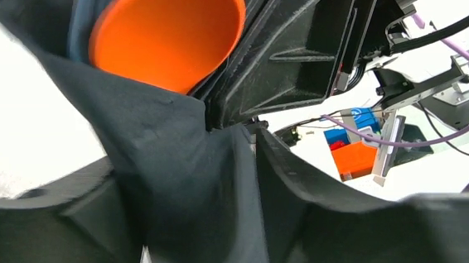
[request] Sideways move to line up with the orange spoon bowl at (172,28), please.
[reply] Looks like 0.6 cm left.
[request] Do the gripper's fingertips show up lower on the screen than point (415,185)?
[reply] No.
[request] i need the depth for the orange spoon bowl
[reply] Approximately 8.0 cm.
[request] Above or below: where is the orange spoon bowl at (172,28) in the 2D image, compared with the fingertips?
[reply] The orange spoon bowl at (172,28) appears above the fingertips in the 2D image.
